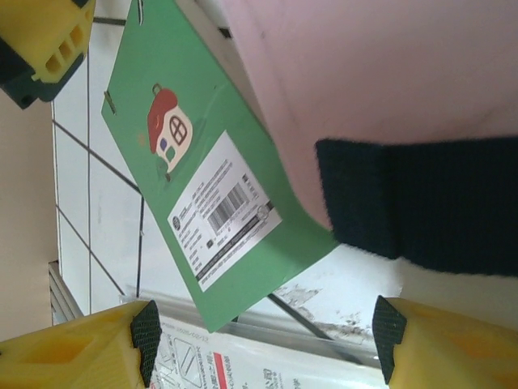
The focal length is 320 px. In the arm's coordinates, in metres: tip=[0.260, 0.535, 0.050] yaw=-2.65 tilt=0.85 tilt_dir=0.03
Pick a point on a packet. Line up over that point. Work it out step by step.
Packet: pixel (244, 365)
Going straight down, the gripper lands at: (329, 284)
Offset right in the image ≈ -0.049 m
Offset up in the image ≈ -0.055 m
Image right, in the arm's axes = (cos(yaw), sin(yaw)) = (cos(-2.65), sin(-2.65)) = (-0.882, -0.472)
Image up, in the arm's axes = (-sin(yaw), cos(yaw)) = (0.472, -0.882)
Move = offset right × image right + offset up × image up = -0.049 × (-0.882, -0.472) + (-0.055) × (0.472, -0.882) = (0.017, 0.072) m
Target = tip + move = (0.260, 0.535) + (0.017, 0.072) = (0.277, 0.607) m
Distance to move = √(0.017² + 0.072²) = 0.074 m
Lined up before moving (within 0.02 m)? 0.074 ≥ 0.02, so no
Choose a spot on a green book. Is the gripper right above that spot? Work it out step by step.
Green book: pixel (219, 186)
Going straight down, the gripper lands at: (329, 284)
Offset right in the image ≈ -0.046 m
Offset up in the image ≈ 0.035 m
Image right, in the arm's axes = (cos(yaw), sin(yaw)) = (cos(-2.65), sin(-2.65)) = (-0.882, -0.472)
Image up, in the arm's axes = (-sin(yaw), cos(yaw)) = (0.472, -0.882)
Move = offset right × image right + offset up × image up = -0.046 × (-0.882, -0.472) + 0.035 × (0.472, -0.882) = (0.057, -0.009) m
Target = tip + move = (0.260, 0.535) + (0.057, -0.009) = (0.317, 0.526) m
Distance to move = √(0.057² + (-0.009)²) = 0.058 m
Lined up (within 0.02 m)? 0.058 ≥ 0.02, so no
